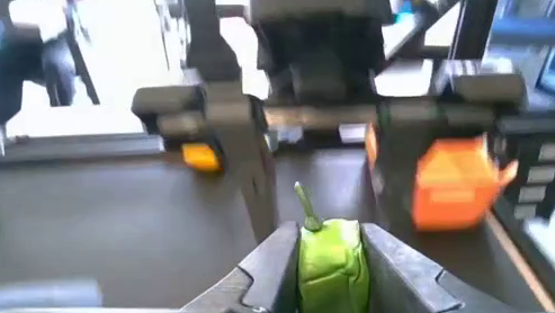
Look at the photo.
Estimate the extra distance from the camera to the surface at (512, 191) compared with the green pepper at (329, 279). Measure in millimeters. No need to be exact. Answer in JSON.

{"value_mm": 503}

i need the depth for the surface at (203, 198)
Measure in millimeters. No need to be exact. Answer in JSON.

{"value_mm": 482}

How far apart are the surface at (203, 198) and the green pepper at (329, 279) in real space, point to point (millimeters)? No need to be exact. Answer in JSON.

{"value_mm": 412}

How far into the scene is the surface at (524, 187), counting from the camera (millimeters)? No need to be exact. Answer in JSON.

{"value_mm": 584}

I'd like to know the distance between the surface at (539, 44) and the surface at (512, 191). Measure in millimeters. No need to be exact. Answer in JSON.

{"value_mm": 1926}

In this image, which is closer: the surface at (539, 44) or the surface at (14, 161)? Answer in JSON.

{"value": "surface at (14, 161)"}

